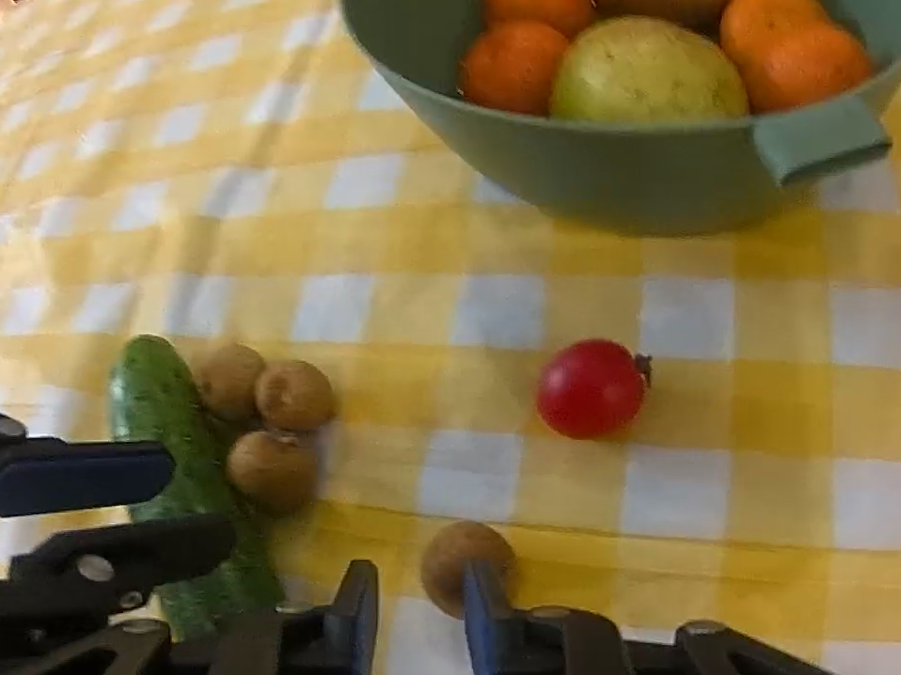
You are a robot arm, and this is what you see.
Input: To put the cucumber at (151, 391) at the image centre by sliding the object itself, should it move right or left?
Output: right
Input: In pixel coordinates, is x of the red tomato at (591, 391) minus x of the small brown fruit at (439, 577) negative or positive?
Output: positive
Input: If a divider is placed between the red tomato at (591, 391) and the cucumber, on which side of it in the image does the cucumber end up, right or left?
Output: left
